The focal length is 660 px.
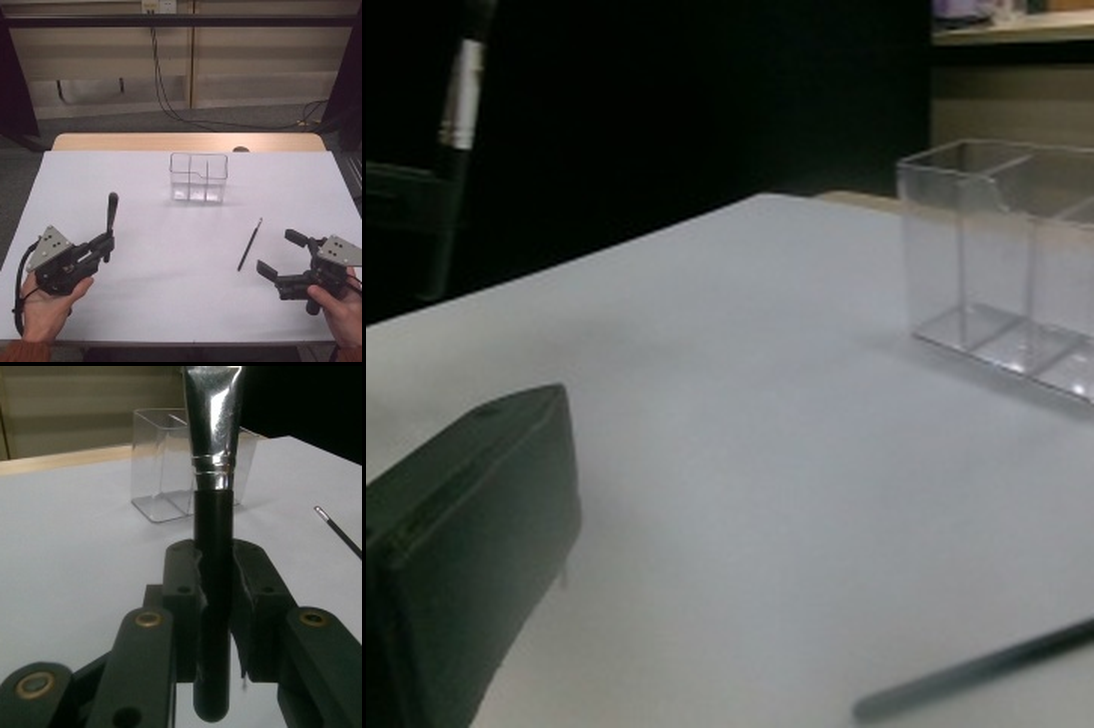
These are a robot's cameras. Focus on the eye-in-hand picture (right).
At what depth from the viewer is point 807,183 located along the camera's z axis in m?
1.254

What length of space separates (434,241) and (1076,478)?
0.297m

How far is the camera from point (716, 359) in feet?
1.293

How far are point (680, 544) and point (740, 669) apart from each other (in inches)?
2.57

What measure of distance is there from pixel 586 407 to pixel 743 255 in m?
0.227

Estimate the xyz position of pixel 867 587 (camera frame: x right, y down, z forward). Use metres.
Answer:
(0.048, 0.077, 0.222)

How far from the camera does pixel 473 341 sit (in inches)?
19.11

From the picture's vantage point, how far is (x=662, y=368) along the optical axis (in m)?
0.396

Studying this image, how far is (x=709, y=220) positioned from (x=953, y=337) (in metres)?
0.366

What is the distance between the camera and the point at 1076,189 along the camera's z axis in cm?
30.1

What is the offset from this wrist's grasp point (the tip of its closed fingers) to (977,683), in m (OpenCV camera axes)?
(0.045, 0.087, 0.072)

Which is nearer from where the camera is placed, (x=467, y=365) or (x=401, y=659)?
(x=401, y=659)

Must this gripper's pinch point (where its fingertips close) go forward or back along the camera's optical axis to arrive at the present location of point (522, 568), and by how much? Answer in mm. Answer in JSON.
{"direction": "back", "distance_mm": 32}

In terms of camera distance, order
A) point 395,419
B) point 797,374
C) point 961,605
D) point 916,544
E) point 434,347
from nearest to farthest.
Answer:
point 961,605 < point 916,544 < point 797,374 < point 395,419 < point 434,347

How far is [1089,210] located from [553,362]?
32.1 centimetres

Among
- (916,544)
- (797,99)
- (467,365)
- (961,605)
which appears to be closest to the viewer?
(961,605)

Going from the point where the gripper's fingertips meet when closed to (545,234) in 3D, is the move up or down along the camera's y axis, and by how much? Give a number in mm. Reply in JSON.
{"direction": "up", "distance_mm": 190}

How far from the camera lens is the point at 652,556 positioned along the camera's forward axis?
0.852 ft

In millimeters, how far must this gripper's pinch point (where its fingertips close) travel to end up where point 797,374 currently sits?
249

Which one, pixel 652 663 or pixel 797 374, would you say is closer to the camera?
pixel 652 663

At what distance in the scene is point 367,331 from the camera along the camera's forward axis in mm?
541

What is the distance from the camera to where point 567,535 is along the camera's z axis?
0.289 ft

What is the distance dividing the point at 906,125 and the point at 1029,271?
3.958 feet

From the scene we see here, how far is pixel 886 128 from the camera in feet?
4.388

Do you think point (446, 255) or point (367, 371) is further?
point (367, 371)

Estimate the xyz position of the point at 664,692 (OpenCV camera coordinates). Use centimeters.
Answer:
(-1.9, 10.0, 20.6)

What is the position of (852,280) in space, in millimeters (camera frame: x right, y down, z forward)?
(88, -59, 461)
